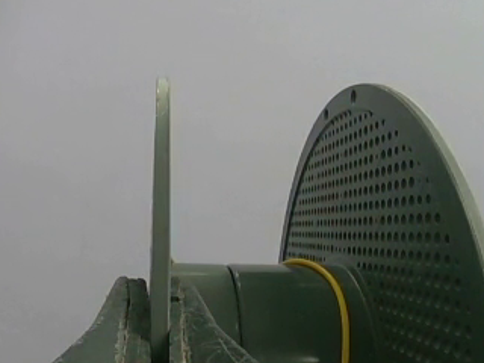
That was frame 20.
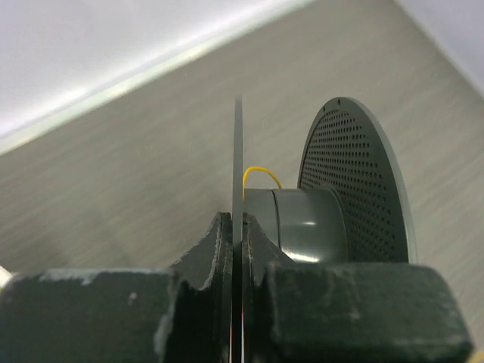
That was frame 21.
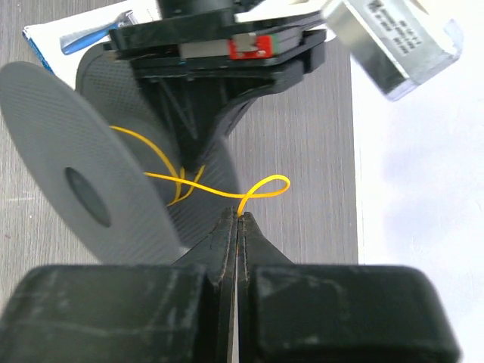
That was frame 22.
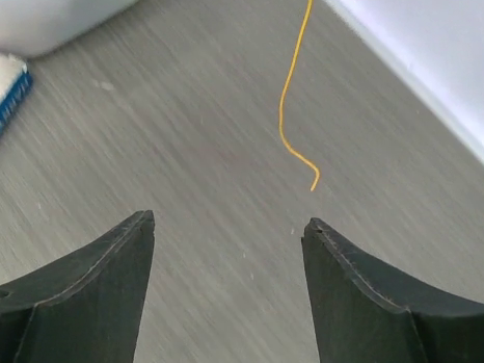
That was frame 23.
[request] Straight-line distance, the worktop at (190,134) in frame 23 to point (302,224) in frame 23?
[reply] 15.4 cm
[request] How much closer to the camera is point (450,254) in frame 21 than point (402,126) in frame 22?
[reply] 15.6 cm
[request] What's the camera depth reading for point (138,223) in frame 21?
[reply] 43.5 cm
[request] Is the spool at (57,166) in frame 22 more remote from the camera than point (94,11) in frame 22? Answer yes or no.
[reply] No
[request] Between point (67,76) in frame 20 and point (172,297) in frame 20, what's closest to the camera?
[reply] Point (172,297) in frame 20
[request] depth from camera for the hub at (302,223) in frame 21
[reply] 17.2 cm
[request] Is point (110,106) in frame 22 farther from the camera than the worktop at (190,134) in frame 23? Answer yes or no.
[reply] No
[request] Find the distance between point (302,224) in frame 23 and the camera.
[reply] 42.7 cm
